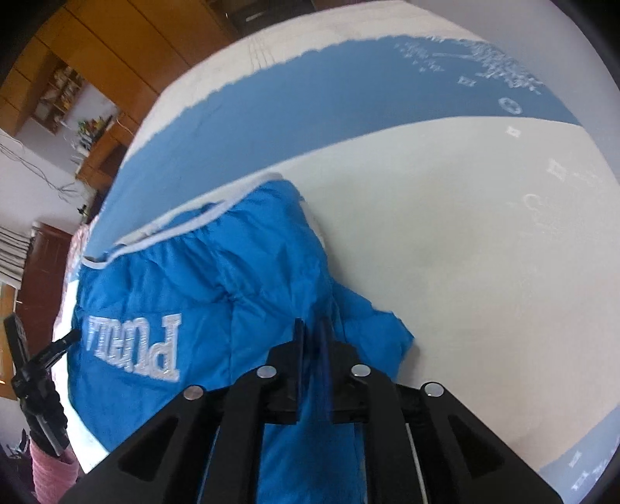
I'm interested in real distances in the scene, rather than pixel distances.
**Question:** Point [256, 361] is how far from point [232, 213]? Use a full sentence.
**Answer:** The distance from point [232, 213] to point [256, 361] is 11 centimetres.

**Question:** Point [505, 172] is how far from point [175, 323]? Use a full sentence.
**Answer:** The distance from point [175, 323] to point [505, 172] is 32 centimetres.

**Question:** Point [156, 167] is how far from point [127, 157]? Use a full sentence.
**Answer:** The distance from point [127, 157] to point [156, 167] is 29 centimetres.

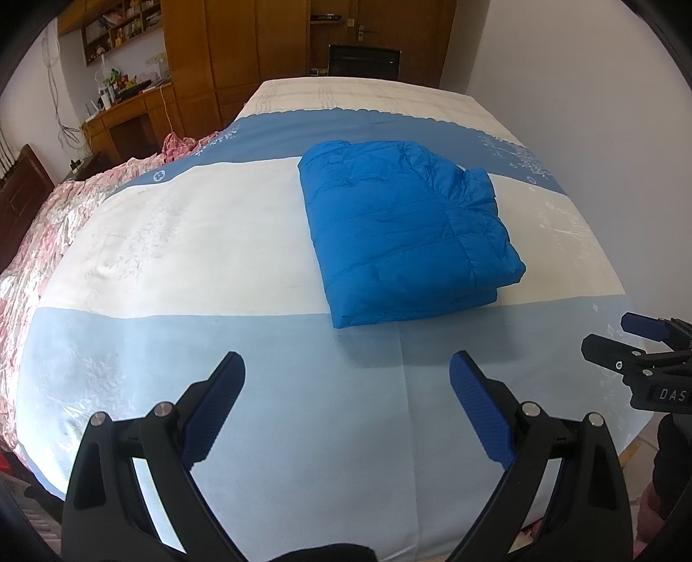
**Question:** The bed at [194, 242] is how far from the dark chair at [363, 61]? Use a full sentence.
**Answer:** The distance from the dark chair at [363, 61] to the bed at [194, 242] is 149 centimetres.

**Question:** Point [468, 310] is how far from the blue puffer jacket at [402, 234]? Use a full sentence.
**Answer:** The distance from the blue puffer jacket at [402, 234] to point [468, 310] is 13 centimetres.

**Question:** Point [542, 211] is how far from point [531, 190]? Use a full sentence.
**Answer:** The distance from point [531, 190] to point [542, 211] is 8 centimetres.

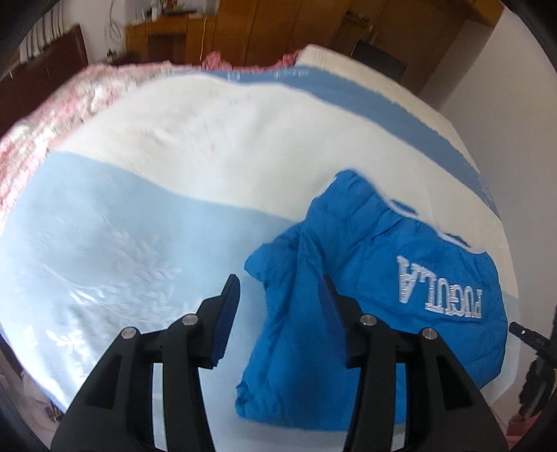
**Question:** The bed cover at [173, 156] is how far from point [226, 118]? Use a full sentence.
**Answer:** The distance from point [226, 118] to the bed cover at [173, 156] is 11 centimetres.

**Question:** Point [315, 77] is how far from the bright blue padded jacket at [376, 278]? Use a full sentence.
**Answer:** The distance from the bright blue padded jacket at [376, 278] to point [315, 77] is 55 centimetres.

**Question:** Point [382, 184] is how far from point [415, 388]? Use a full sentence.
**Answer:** The distance from point [415, 388] to point [382, 184] is 33 centimetres.

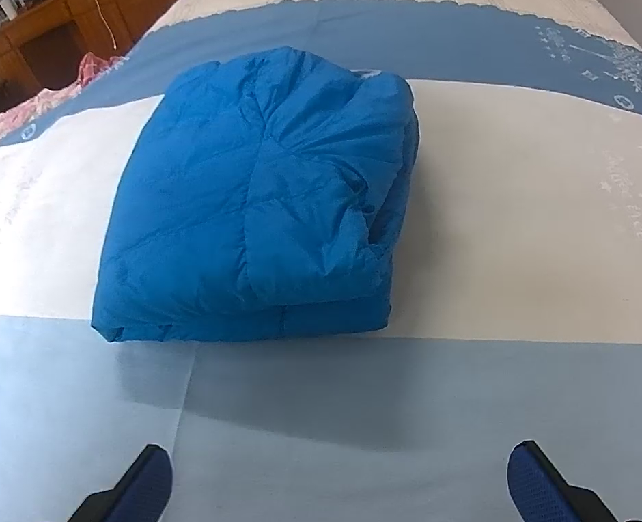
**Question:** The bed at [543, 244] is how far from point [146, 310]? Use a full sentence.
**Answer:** The distance from point [146, 310] to the bed at [543, 244] is 30 centimetres.

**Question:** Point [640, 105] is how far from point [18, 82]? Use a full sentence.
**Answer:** The distance from point [18, 82] to point [640, 105] is 292 centimetres.

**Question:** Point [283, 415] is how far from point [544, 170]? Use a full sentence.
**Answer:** The distance from point [544, 170] to point [283, 415] is 31 centimetres.

